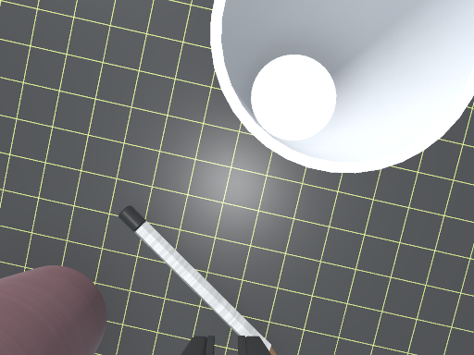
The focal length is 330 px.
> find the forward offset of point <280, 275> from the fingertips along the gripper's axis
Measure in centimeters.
roughly 8.0 cm
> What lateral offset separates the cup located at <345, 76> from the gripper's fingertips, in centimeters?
right by 6.1 cm
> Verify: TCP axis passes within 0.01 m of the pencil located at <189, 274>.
nope
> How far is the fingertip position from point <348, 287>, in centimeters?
roughly 10.7 cm
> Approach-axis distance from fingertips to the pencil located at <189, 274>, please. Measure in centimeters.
roughly 7.3 cm
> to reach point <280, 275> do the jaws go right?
yep
